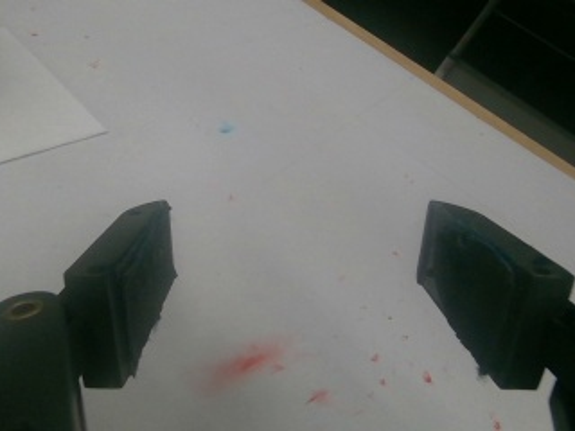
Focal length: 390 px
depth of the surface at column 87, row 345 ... 0.067 metres
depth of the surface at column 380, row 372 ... 0.179 metres
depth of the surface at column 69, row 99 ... 0.215 metres
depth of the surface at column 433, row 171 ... 0.314 metres
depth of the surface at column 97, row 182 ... 0.186 metres
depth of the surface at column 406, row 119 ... 0.357 metres
